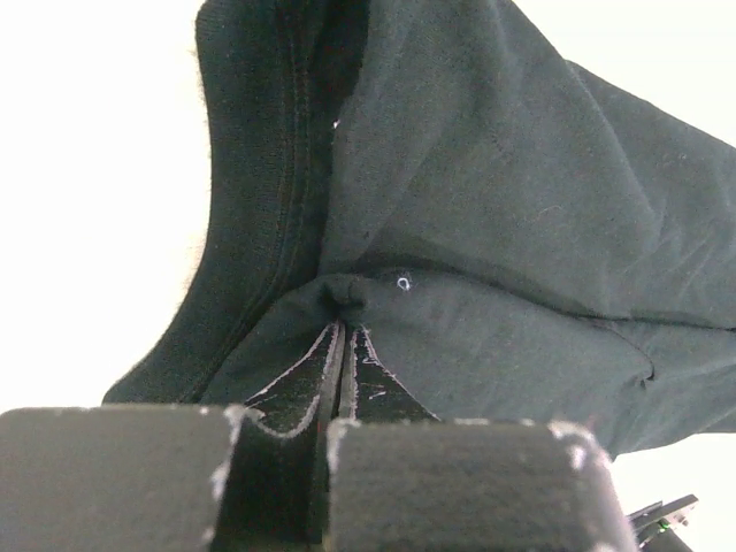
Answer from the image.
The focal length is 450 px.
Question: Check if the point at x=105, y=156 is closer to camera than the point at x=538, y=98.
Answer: yes

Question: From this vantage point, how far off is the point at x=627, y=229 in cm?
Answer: 20.1 centimeters

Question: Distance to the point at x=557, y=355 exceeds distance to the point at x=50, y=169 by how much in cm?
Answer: 10.8 centimeters

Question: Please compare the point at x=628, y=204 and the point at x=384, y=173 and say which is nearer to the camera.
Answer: the point at x=384, y=173

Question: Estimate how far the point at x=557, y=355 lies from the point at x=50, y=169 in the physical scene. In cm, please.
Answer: 21.1 centimeters

